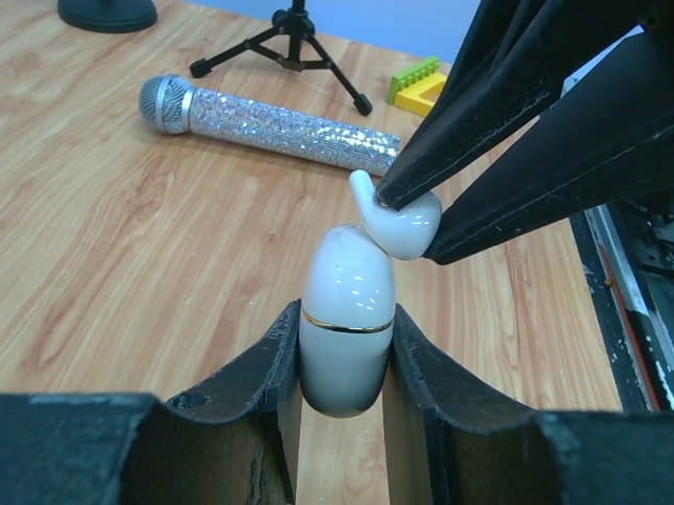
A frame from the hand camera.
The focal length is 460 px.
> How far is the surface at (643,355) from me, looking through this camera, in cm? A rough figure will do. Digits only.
34
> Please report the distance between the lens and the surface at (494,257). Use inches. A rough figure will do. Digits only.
15
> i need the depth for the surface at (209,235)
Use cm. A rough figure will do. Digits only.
35
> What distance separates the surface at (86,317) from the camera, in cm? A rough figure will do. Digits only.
28
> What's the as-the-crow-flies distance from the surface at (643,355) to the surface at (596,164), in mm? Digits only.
334
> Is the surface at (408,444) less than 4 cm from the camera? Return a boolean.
false
